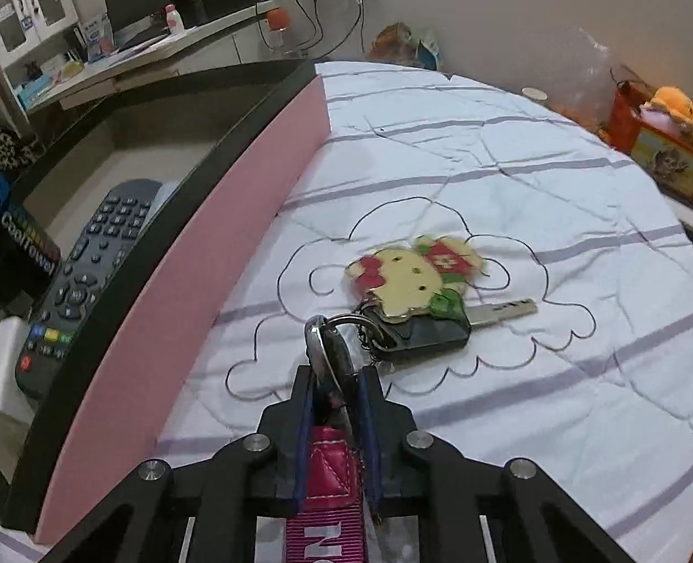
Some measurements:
<question>distance from camera to the white quilted bed seen at [534, 200], in inches?</question>
<answer>6.6 inches</answer>
<question>Looking at this photo, what's the depth of the pink strap seen at [327, 538], in inches?</question>
<answer>2.8 inches</answer>
<question>Is distance camera to the remote control seen at [80, 289] smaller than 2 inches?</question>
<answer>no</answer>
<question>The remote control seen at [80, 289] and the pink strap seen at [327, 538]: distance, in inches?</question>
<answer>5.9 inches</answer>
<question>Is it the spot at pixel [314, 34] or the spot at pixel [80, 332] that's closer to the camera?</question>
<answer>the spot at pixel [80, 332]</answer>
<question>The spot at pixel [159, 350] — depth, in inches?</question>
<answer>4.5 inches</answer>
<question>Farther one, the spot at pixel [116, 442] or the spot at pixel [66, 462]?</question>
<answer>the spot at pixel [116, 442]</answer>
<question>how far between the spot at pixel [116, 442] and the white quilted bed seen at [534, 200]
Answer in inches.</question>
<answer>8.9 inches</answer>
